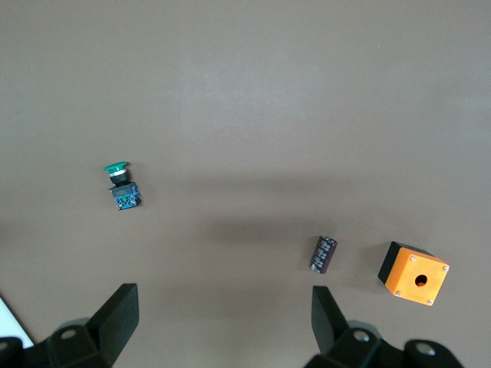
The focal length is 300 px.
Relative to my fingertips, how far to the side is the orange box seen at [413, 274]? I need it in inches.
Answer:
11.5 right
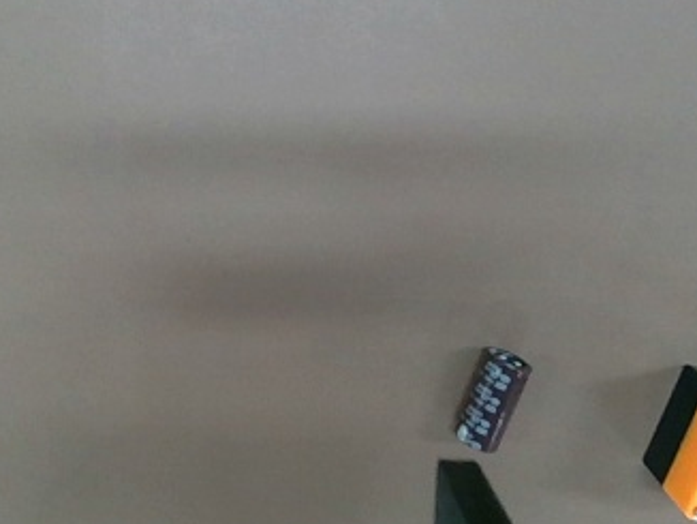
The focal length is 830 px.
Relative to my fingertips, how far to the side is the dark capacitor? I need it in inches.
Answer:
6.7 right
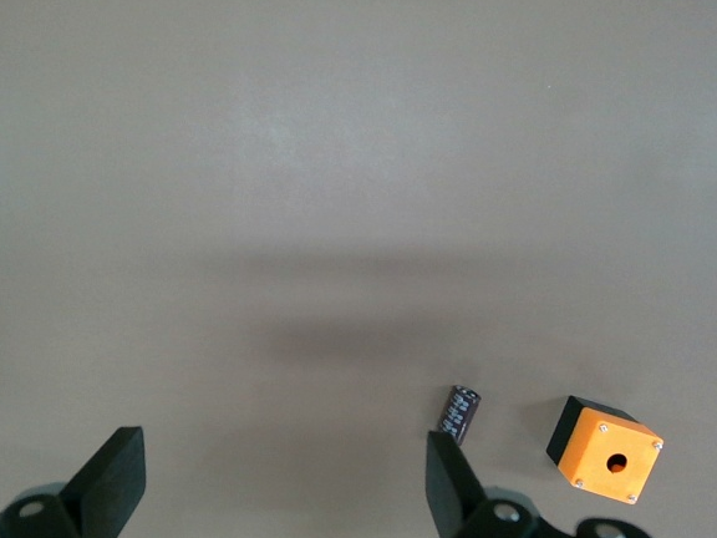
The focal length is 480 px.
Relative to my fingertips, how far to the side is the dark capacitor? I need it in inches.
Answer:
6.7 right
